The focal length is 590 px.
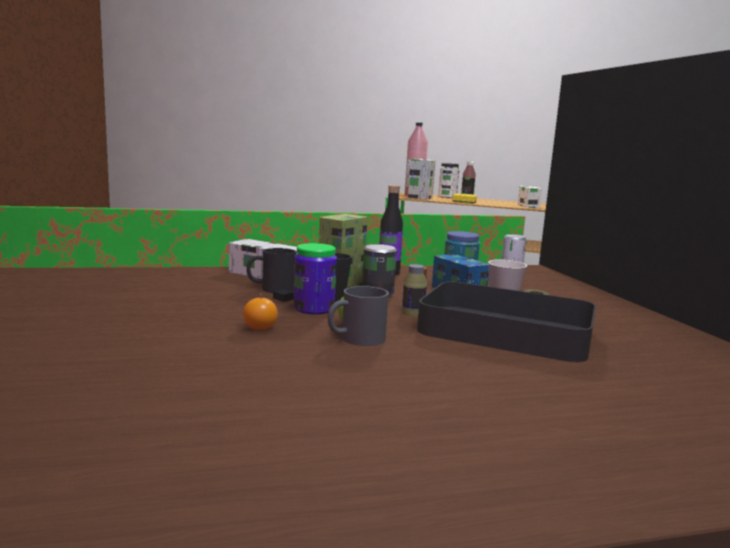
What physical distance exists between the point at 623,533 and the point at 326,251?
0.731 meters

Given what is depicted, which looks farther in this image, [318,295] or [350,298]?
[318,295]

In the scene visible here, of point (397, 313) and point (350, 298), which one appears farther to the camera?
point (397, 313)

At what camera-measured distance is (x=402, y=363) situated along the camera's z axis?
939 millimetres

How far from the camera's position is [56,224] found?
5.088 ft

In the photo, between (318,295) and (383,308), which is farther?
(318,295)

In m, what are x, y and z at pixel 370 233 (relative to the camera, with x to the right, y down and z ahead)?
(0.018, -0.123, 1.775)

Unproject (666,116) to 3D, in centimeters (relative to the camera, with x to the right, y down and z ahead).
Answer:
(65.9, -34.4, 128.0)

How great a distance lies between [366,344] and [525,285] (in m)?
0.651

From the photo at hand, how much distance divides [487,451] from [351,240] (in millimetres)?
723

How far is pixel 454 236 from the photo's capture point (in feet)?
4.801

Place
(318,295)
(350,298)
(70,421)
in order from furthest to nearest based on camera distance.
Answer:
1. (318,295)
2. (350,298)
3. (70,421)

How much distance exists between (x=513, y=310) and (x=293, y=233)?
74.5 centimetres

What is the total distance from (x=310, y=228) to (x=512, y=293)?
0.715 meters

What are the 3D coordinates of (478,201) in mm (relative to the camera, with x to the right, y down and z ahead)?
(479, -306, 2471)

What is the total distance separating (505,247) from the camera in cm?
141.5

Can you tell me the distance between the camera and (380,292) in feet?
3.442

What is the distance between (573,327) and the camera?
1.163 meters

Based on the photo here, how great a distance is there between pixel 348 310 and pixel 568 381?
37.1 cm

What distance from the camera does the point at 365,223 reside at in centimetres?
136.1

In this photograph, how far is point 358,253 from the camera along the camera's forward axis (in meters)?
1.356

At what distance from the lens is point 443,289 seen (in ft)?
4.081

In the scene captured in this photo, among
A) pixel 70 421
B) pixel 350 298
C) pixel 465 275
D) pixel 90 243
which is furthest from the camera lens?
pixel 90 243
